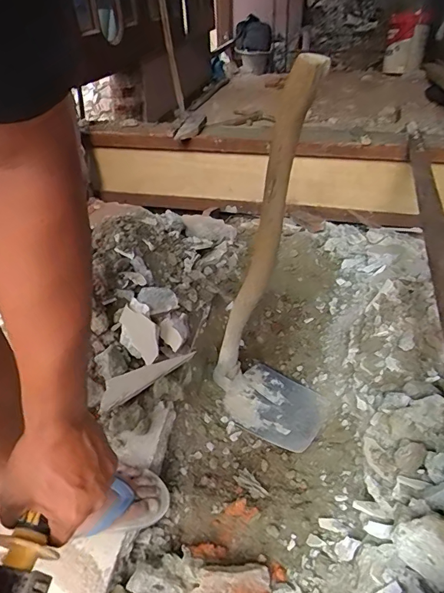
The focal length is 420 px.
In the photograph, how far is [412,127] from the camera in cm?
153.4

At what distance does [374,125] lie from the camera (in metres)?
2.219

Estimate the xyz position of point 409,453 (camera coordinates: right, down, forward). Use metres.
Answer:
(0.304, 0.254, 0.676)

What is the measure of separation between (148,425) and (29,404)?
18.66 inches

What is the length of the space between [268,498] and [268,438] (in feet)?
0.425

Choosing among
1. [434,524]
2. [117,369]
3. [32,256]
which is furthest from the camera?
[117,369]

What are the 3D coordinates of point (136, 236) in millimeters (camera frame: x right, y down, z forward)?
(-218, -153, 1060)

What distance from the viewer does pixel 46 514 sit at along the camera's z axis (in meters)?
0.347

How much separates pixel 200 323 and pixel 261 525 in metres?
0.469

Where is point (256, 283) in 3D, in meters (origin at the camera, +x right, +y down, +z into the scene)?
(0.062, -0.024, 0.750)

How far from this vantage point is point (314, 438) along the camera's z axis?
87.7 cm

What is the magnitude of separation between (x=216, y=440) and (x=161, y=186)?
49.35 inches

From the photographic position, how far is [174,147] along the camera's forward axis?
5.160ft

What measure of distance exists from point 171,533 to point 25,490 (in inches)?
17.90

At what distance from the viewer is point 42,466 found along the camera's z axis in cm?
34.6

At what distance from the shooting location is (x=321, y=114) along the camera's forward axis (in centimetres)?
234.0

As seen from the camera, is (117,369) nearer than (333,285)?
Yes

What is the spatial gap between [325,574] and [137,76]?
7.233 ft

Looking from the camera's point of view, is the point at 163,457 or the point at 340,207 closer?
the point at 163,457

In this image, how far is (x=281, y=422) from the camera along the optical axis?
3.011 feet

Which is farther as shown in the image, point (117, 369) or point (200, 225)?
point (200, 225)

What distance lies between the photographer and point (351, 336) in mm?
1020

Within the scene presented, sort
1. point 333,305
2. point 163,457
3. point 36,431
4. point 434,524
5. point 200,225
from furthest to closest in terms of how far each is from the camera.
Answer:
point 200,225 > point 333,305 > point 163,457 > point 434,524 > point 36,431
